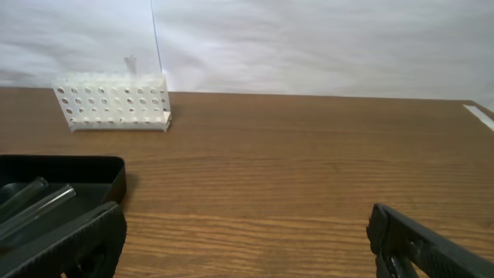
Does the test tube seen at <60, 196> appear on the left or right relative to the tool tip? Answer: Left
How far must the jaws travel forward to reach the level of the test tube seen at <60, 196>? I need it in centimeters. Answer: 14.0 centimeters
